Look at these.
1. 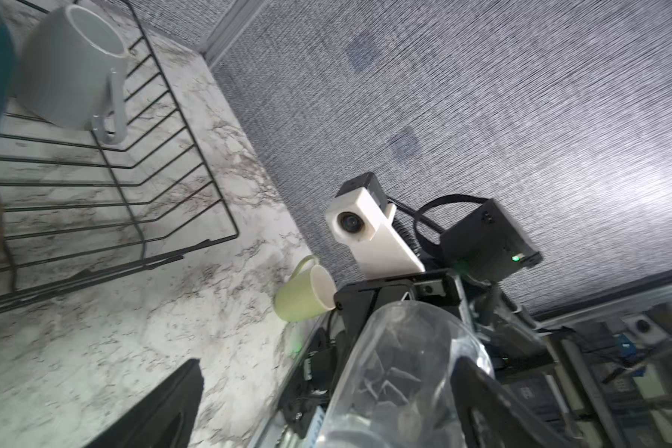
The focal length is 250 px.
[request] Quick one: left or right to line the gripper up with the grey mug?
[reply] left
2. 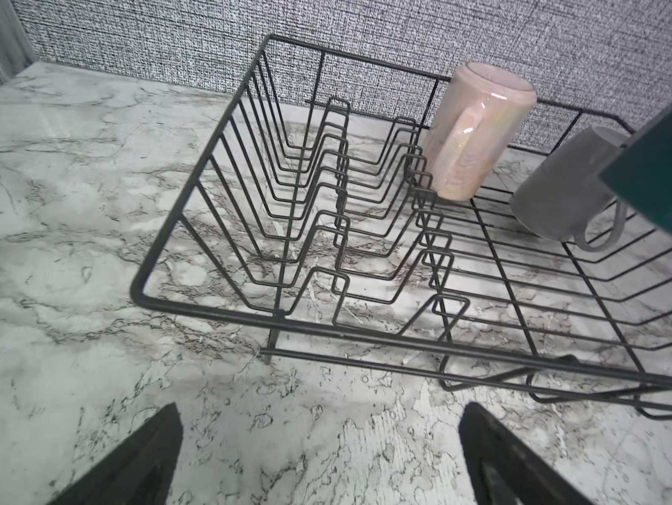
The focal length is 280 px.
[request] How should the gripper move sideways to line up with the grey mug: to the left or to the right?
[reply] right
